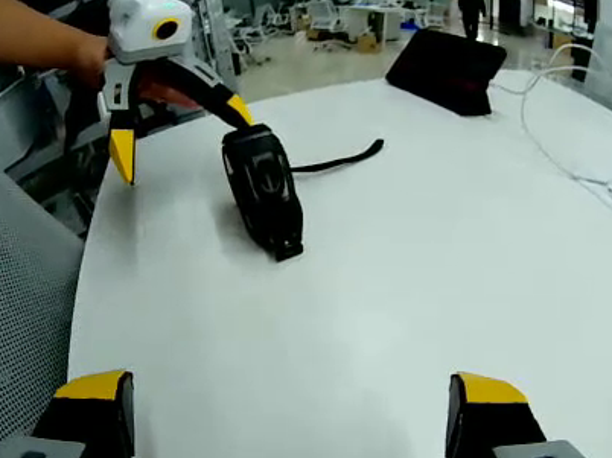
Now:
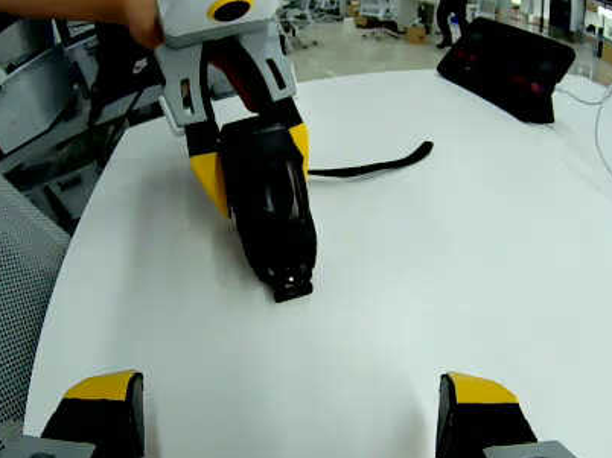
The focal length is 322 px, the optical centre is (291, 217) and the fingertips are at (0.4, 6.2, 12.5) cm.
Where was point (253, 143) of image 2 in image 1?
[250, 145]
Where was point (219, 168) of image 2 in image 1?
[226, 164]
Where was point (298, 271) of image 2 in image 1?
[291, 237]
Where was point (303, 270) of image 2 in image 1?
[295, 236]
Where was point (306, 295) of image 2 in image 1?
[300, 255]
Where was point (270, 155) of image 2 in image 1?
[264, 152]
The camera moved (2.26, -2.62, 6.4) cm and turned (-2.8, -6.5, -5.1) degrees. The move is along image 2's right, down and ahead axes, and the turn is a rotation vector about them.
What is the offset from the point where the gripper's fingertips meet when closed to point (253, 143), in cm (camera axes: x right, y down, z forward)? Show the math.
In image 1: (250, 145)
Lens distortion: small
Without the rotation = (250, 145) rotated by (2.8, 6.5, 5.1) degrees = (294, 127)
Disparity in x = 294 − 253 = 41 px
Pixels from centre = 294 − 291 = 3 px
Depth = (focal length × move right − pixels from centre × move ahead) ÷ disparity = (322 × 2.26 − 3 × 6.4) ÷ 41 = (727.72 − 19.2) ÷ 41 = 708.52 ÷ 41 = 17.3 cm
Right of the camera = (x − centre x) × depth ÷ focal length = (253 − 291) × 17.3 ÷ 322 = -2.0 cm
Down from the camera = (y − centre y) × depth ÷ focal length = (143 − 217) × 17.3 ÷ 322 = -4.0 cm
From the fingertips = (right, down, depth) − fingertips = (-2.0, -4.0, 17.3) − (0.4, 6.2, 12.5) = (-2.4, -10.2, 4.8) cm
If I closed now, would that point be between the fingertips? no
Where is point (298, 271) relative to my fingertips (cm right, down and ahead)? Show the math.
In image 1: (291, 237)
Lens distortion: small
Without the rotation = (291, 237) rotated by (2.8, 6.5, 5.1) degrees = (327, 223)
Disparity in y = 223 − 271 = -48 px
Pixels from centre = 223 − 217 = 6 px
Depth = (focal length × move down − pixels from centre × move ahead) ÷ disparity = (322 × (-2.62) − 6 × 6.4) ÷ (-48) = (-843.64 − 38.4) ÷ (-48) = -882.04 ÷ (-48) = 18.4 cm
Right of the camera = (x − centre x) × depth ÷ focal length = (298 − 291) × 18.4 ÷ 322 = 0.4 cm
Down from the camera = (y − centre y) × depth ÷ focal length = (271 − 217) × 18.4 ÷ 322 = 3.1 cm
From the fingertips = (right, down, depth) − fingertips = (0.4, 3.1, 18.4) − (0.4, 6.2, 12.5) = (0.0, -3.1, 5.9) cm
If I closed now, would that point be between the fingertips? no
